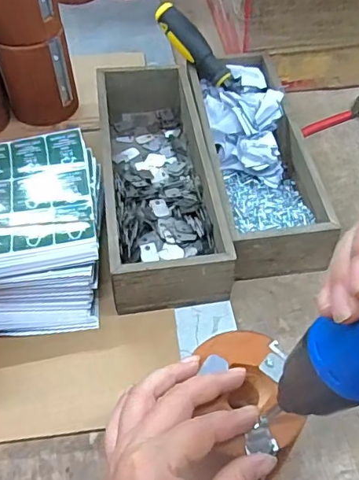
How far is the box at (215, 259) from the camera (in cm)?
50.5
